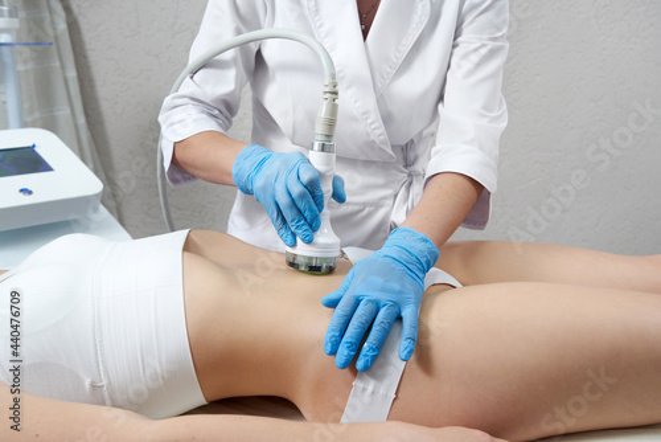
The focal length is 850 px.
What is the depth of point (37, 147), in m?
1.25
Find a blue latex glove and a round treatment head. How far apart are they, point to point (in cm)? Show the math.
Blue latex glove: at (380, 299), depth ≈ 94.5 cm
Round treatment head: at (311, 264), depth ≈ 102.6 cm
Gap across the image ≈ 8.6 cm
Depth gap = 102.6 - 94.5 = 8.1 cm
Total distance = sqrt(gap across the image^2 + depth gap^2) = sqrt(8.6^2 + 8.1^2) = 11.8 cm
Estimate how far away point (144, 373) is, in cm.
92.3
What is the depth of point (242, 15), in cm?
126.9
